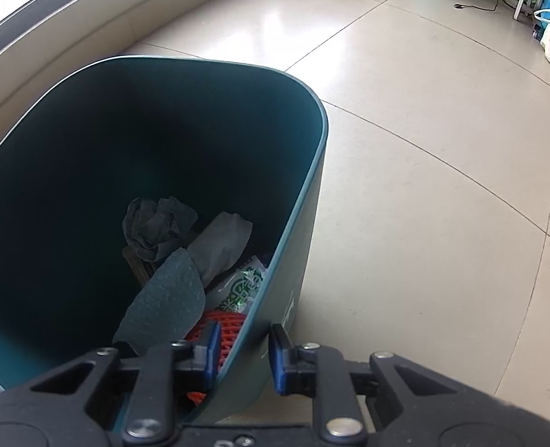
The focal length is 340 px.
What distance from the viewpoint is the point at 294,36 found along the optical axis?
0.745m

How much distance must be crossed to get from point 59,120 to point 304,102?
7.21 inches

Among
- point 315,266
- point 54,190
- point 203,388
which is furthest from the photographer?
point 315,266

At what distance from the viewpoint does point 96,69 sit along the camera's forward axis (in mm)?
208

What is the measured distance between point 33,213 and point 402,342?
40.3cm

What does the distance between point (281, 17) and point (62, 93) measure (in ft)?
2.587

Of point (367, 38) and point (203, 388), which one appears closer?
point (203, 388)

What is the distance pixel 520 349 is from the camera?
0.340 m

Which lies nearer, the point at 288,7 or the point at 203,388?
the point at 203,388

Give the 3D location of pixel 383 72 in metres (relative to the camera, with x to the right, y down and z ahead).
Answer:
(0.232, -0.321, 0.647)

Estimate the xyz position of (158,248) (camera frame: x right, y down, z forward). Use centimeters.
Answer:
(-12.3, 2.5, 34.5)

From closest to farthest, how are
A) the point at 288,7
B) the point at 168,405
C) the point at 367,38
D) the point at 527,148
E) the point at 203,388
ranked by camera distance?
1. the point at 168,405
2. the point at 203,388
3. the point at 527,148
4. the point at 367,38
5. the point at 288,7

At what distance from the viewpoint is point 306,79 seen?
636mm

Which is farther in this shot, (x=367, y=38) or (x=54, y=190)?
(x=367, y=38)

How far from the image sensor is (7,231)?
199 mm

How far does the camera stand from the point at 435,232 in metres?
0.442

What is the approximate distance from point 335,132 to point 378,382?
50.8 centimetres

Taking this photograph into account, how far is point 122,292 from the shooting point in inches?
13.42

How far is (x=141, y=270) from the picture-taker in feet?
1.123

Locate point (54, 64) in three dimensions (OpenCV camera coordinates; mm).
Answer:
(-561, -433, 682)

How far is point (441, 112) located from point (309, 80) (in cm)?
26.6

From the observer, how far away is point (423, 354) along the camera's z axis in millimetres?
356
